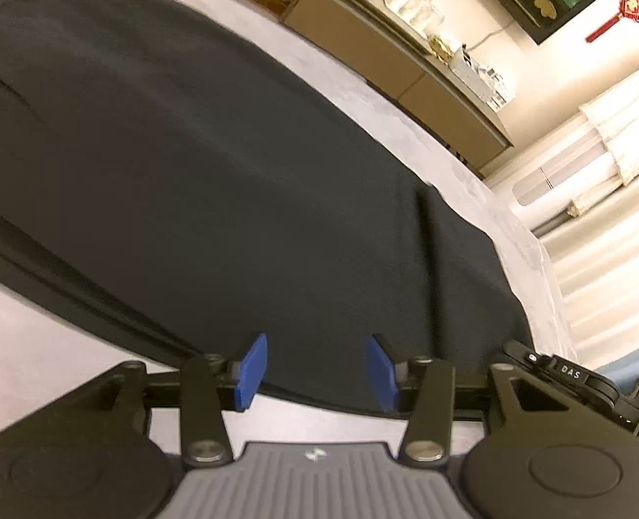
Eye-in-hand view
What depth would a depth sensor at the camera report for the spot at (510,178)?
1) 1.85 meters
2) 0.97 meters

1) 1.85 meters

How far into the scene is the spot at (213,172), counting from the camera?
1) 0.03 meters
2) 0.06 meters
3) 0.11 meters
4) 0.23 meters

4) 0.23 meters

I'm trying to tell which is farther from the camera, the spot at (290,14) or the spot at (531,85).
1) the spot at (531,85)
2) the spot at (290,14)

1) the spot at (531,85)

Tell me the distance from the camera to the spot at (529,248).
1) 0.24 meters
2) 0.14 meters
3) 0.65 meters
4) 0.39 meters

3) 0.65 meters

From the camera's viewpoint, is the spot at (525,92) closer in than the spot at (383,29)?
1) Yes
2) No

2) No

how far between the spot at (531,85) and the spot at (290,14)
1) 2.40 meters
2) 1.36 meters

2) 1.36 meters

